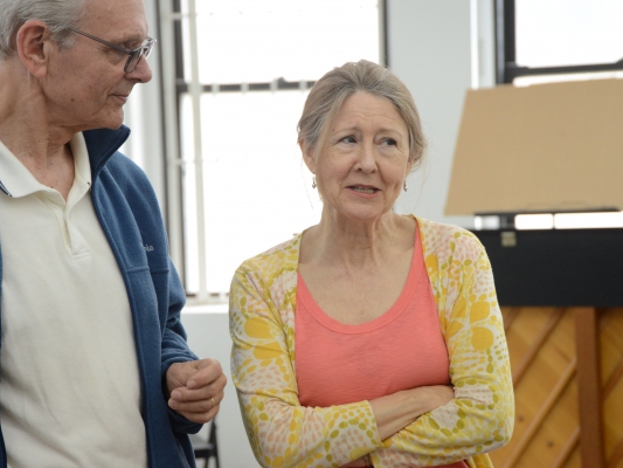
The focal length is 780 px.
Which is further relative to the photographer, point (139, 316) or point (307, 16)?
point (307, 16)

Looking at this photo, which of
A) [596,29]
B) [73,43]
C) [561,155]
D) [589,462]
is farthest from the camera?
[596,29]

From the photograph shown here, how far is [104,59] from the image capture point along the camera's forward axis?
1.36 meters

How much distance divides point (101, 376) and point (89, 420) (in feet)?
0.26

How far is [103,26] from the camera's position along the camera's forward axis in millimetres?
1355

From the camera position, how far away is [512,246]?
9.14 feet

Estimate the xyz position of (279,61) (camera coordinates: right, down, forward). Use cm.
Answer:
(-19, -103, 462)

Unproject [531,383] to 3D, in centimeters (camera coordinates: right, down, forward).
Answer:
(77, 52, 270)

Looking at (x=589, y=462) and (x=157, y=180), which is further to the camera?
(x=157, y=180)

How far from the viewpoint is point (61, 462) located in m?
1.31

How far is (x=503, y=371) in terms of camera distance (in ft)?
4.99

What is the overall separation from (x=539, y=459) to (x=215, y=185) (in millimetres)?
2675

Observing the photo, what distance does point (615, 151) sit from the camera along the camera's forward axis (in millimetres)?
3197

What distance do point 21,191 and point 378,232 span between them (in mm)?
738

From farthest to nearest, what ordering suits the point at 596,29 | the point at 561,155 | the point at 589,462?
1. the point at 596,29
2. the point at 561,155
3. the point at 589,462

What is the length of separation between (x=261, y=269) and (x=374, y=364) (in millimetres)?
319

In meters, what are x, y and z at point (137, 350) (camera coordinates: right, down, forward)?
(-0.32, 0.22, 1.44)

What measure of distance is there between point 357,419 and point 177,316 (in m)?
0.49

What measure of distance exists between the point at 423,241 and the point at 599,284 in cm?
126

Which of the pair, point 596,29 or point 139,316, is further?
point 596,29

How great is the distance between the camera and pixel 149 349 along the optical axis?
4.79 ft

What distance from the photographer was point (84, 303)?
1.37 meters

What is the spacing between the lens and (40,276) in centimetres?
133
